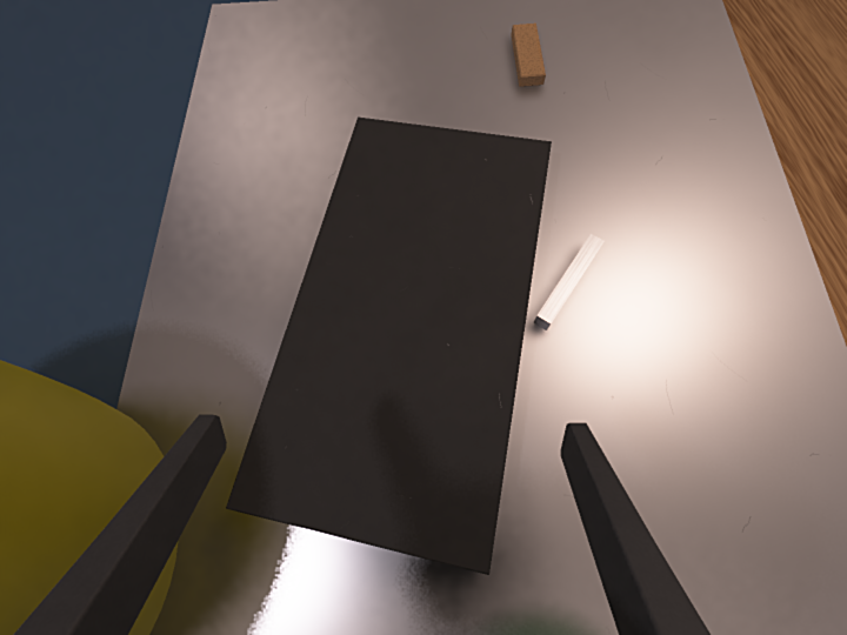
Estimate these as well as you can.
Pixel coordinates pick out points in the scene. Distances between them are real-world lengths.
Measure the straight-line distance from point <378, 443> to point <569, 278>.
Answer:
approximately 14.3 cm
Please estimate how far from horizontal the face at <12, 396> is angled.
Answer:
approximately 89 deg
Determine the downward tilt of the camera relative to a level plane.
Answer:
approximately 69 deg
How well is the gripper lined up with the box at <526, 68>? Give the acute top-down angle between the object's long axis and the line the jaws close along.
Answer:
approximately 86 deg
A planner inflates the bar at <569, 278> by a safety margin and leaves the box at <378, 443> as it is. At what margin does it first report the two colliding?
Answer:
approximately 0.7 cm
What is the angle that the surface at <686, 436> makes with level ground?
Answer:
approximately 0 deg
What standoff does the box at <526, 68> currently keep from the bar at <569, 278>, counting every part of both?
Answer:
approximately 13.4 cm
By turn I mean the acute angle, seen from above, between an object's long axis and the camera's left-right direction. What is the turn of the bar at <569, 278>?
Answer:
approximately 55 deg
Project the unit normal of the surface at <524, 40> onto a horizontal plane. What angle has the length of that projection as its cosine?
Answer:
approximately 90 deg
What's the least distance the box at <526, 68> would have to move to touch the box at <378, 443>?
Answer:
approximately 6.5 cm
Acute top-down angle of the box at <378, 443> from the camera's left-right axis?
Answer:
approximately 78 deg
